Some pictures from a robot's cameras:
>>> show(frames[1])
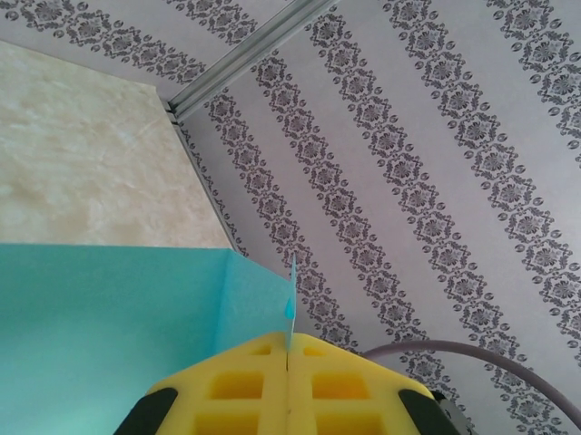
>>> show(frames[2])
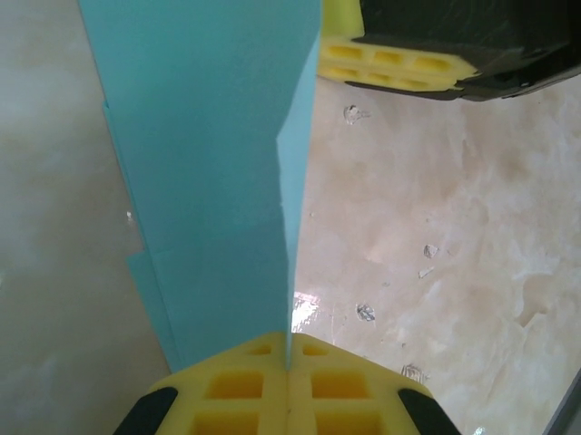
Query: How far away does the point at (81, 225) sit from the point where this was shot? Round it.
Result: 9 cm.
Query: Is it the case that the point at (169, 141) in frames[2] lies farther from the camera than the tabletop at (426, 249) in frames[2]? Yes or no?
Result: No
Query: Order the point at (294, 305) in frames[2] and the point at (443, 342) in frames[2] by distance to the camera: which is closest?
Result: The point at (294, 305) in frames[2] is nearer the lens.
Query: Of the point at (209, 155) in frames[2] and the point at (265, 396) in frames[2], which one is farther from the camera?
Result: The point at (209, 155) in frames[2] is deeper.
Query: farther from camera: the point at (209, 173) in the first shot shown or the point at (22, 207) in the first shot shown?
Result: It's the point at (209, 173) in the first shot shown.
